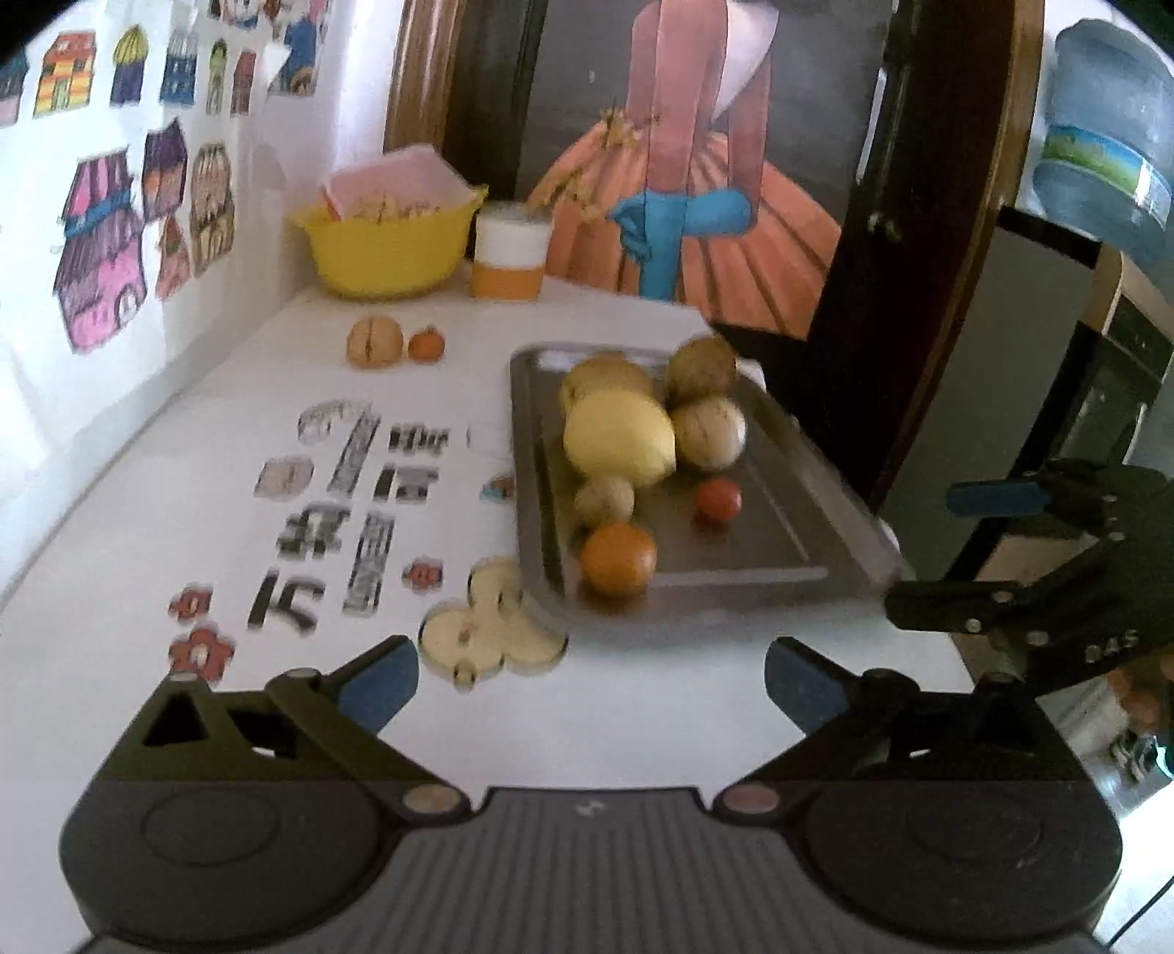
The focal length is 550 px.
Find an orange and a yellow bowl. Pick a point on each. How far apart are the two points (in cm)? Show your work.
Orange: pixel (617, 558), depth: about 22.8 cm
Yellow bowl: pixel (360, 256), depth: about 45.0 cm
Offset in the image plane: about 35.2 cm
Depth offset = 45.0 - 22.8 = 22.2 cm
Straight-line distance = sqrt(offset in the image plane^2 + depth offset^2) = sqrt(35.2^2 + 22.2^2) = 41.6 cm
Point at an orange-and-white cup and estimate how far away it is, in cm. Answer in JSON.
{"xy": [511, 233], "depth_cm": 49.4}
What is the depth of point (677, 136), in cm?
72.8
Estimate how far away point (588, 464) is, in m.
0.283
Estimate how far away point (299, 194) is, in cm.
45.8
